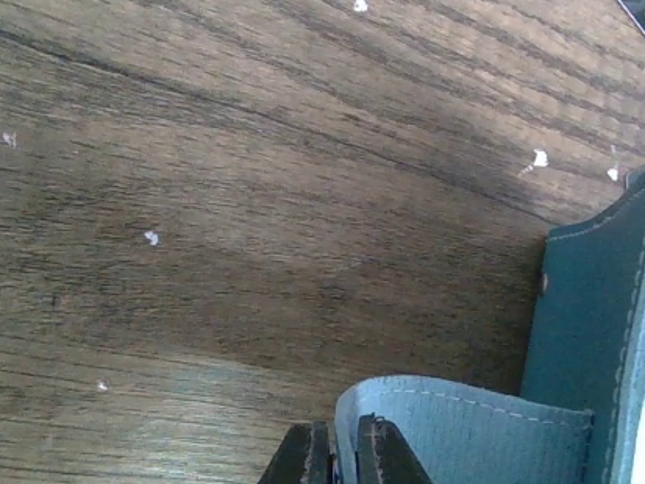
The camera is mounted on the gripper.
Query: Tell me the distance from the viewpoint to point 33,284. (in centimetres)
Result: 11
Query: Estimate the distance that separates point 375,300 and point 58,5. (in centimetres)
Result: 9
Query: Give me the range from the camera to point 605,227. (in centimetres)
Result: 14
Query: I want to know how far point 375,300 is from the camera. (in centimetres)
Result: 15
